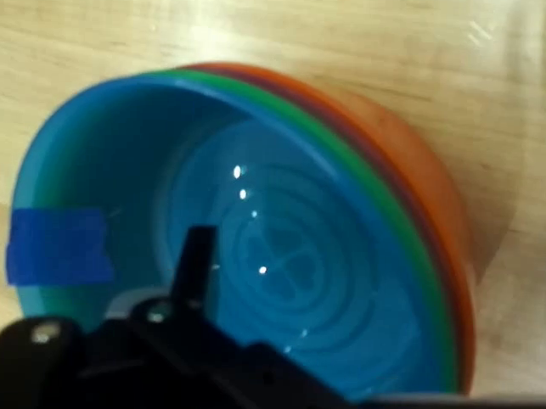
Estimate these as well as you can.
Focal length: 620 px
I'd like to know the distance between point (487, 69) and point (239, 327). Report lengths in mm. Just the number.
114

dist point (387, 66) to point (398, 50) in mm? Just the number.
6

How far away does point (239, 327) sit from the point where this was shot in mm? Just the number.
211

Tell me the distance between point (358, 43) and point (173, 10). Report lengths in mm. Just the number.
67

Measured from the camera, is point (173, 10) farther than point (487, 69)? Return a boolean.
True

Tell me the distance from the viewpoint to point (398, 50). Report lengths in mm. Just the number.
169

